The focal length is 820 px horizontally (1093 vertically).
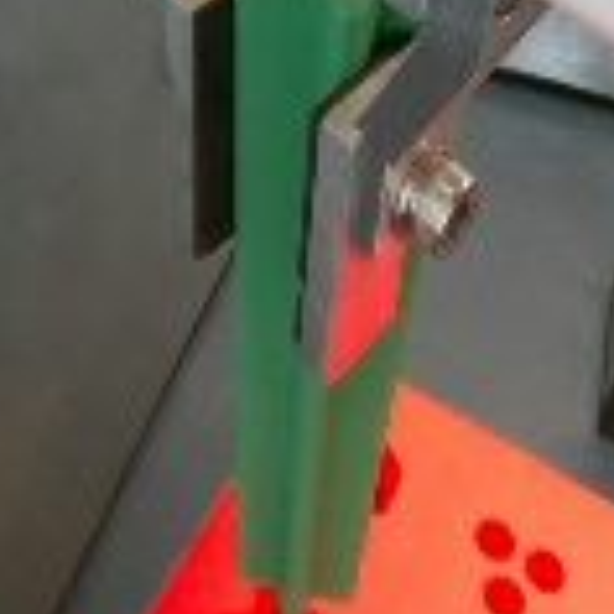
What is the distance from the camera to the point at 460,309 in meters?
0.465

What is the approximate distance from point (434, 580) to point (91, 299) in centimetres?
18.6

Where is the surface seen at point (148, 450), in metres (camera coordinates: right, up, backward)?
(-0.078, -0.052, -0.392)

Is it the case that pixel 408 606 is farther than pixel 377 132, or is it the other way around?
pixel 408 606

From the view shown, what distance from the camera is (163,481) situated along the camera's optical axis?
383mm

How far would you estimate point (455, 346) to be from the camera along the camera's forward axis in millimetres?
449

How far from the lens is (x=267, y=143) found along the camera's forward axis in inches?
5.29

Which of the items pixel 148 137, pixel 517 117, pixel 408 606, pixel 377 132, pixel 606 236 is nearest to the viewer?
pixel 377 132

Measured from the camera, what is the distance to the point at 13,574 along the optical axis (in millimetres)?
319

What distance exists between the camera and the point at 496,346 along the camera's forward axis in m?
0.452

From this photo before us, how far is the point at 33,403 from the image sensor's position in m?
0.345

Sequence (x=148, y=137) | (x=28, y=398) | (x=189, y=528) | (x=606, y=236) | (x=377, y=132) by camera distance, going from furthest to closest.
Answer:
(x=606, y=236) > (x=148, y=137) > (x=189, y=528) > (x=28, y=398) > (x=377, y=132)

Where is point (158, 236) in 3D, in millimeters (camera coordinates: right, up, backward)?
(-78, 27, -425)

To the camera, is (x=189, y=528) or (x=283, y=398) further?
(x=189, y=528)

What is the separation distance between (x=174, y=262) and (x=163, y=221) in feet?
0.057

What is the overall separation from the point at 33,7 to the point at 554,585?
0.999 ft

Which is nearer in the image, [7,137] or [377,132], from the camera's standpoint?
[377,132]

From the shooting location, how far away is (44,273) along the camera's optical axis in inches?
14.34

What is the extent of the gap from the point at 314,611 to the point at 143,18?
269mm

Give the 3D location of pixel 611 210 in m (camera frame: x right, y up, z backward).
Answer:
(0.185, 0.043, -0.526)

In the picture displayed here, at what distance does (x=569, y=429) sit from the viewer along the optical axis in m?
0.421

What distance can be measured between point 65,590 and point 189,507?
66 millimetres
